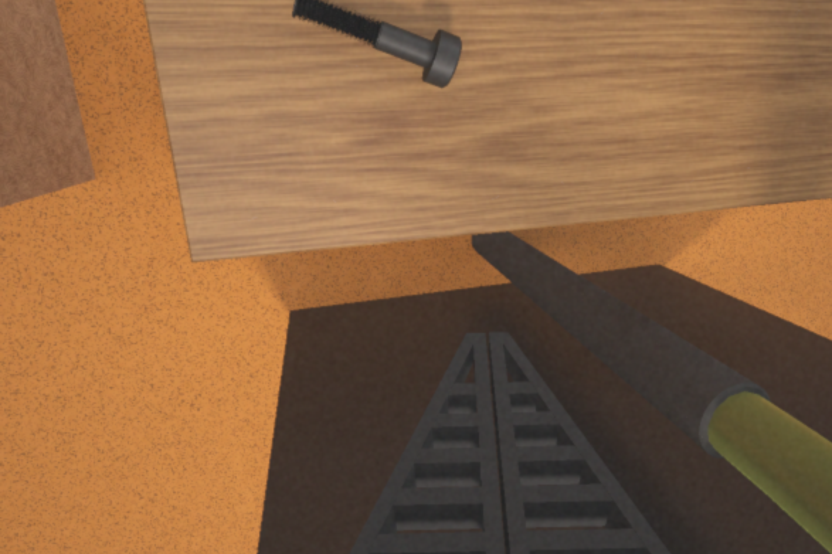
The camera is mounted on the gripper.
- the bolt @ (387,37) left/right from fingers: Left by 5.0 cm.
- fingertips to the bolt @ (387,37) along approach axis: 28.4 cm.
- camera depth of the surface at (469,160): 41.9 cm.
